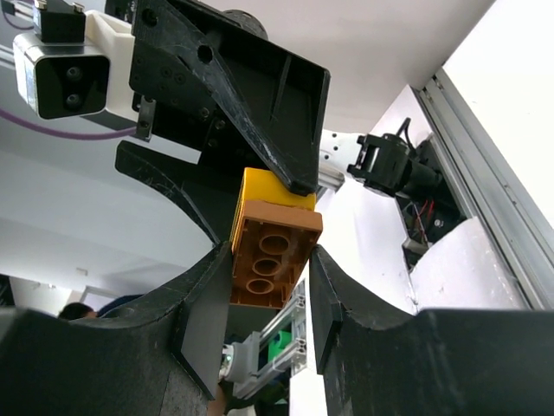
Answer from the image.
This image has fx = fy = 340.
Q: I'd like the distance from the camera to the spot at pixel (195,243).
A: 9.8 ft
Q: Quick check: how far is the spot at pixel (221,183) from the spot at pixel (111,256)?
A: 10.8 ft
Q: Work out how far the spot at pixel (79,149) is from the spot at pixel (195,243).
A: 3.8 ft
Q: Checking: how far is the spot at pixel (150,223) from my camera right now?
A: 9.4 ft
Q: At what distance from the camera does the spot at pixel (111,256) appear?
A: 10.1 ft
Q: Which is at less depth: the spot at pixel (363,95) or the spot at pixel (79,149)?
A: the spot at pixel (363,95)
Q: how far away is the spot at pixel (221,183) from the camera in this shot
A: 0.7 ft
